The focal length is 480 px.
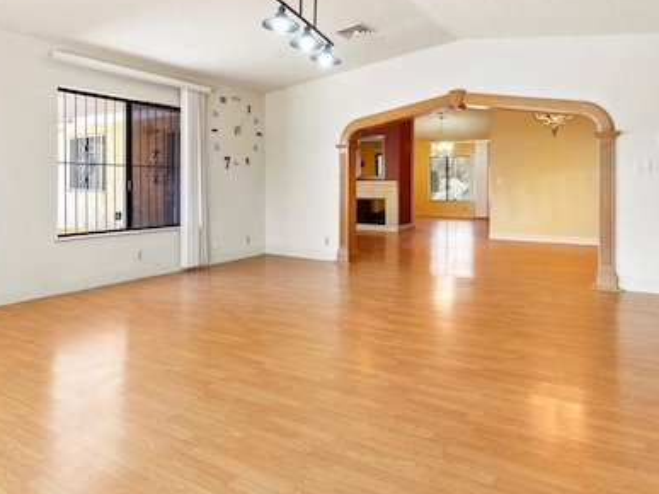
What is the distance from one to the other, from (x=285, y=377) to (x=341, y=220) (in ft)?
15.0

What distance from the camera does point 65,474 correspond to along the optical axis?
2.02 metres

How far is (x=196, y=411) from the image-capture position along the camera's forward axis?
260 cm

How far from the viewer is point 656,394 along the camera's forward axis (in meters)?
2.92

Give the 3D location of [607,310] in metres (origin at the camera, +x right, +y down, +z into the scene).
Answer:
(2.60, 0.58, 4.77)

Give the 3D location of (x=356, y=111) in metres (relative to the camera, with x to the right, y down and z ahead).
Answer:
(0.40, -2.06, 7.20)

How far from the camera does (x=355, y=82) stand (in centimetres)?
716

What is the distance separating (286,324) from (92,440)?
2085 mm

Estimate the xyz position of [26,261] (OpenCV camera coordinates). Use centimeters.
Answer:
(-312, 14, 487)

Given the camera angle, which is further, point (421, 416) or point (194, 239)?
point (194, 239)

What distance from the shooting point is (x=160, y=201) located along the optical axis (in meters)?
6.60

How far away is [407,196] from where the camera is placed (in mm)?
11689

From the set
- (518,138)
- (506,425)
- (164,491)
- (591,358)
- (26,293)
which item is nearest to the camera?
(164,491)

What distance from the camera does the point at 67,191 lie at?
5426 millimetres

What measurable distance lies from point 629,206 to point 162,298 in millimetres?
5204

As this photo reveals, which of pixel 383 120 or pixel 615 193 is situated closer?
pixel 615 193

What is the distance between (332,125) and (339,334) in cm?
437

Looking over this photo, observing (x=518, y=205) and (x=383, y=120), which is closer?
(x=383, y=120)

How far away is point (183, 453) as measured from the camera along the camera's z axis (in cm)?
220

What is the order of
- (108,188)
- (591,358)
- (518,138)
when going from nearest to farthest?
(591,358) → (108,188) → (518,138)

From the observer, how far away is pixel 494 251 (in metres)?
8.71

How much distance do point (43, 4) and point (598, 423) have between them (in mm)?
4960

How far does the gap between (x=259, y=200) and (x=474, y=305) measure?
438 centimetres
